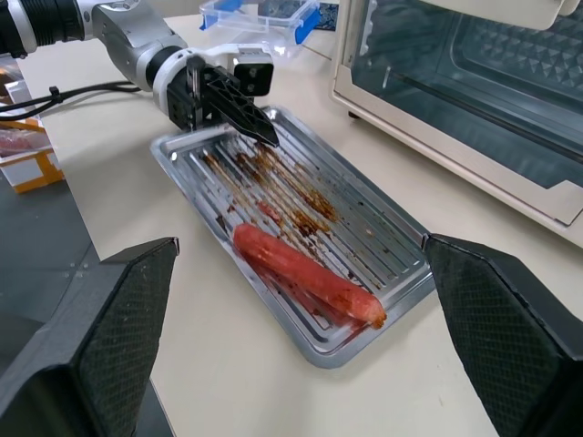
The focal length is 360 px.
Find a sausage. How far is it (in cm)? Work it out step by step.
Position in the image: (261, 249)
Opposite edges: (234, 235), (385, 316)
Size in the image = sqrt((385 - 234)^2 + (316 - 235)^2) = 171 px
Real size ≈ 11.4 cm
Depth = focal length * real size / size in the image = 360 * 11.4 / 171 = 24.0 cm
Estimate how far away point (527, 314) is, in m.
0.062
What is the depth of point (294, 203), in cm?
30.1
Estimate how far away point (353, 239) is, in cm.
27.5
